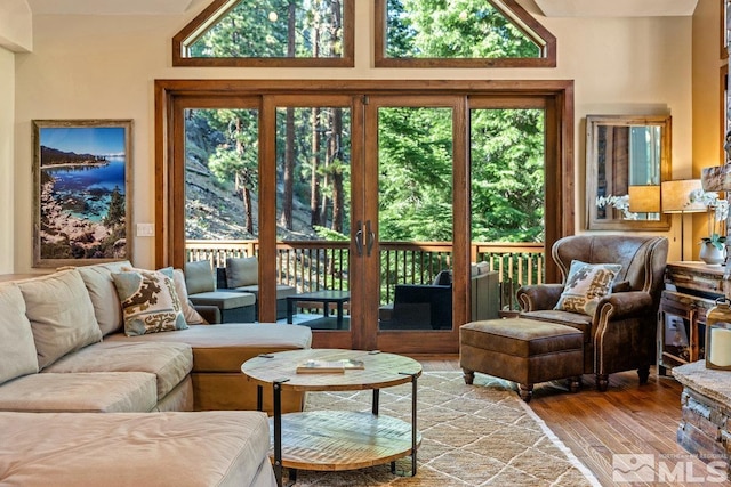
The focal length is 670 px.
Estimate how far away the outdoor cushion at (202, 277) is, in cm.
569.9
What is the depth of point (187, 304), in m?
4.504
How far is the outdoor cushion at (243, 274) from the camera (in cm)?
572.7
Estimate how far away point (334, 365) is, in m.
3.000
